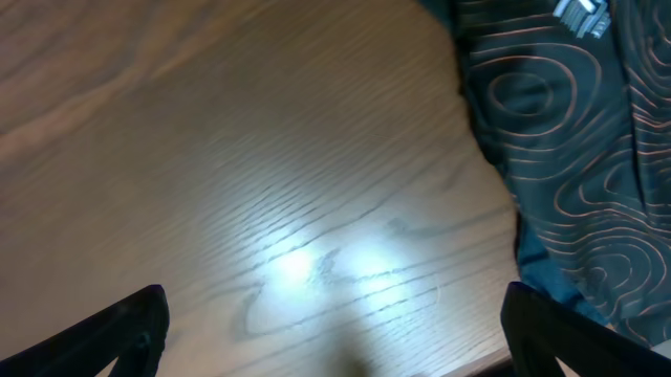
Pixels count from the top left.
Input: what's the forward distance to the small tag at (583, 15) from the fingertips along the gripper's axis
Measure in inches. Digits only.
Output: 5.6
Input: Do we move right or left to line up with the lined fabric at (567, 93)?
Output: right
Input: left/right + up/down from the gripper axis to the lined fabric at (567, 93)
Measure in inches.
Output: right 5.9 and up 1.4
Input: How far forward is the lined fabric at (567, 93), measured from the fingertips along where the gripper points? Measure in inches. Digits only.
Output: 6.0
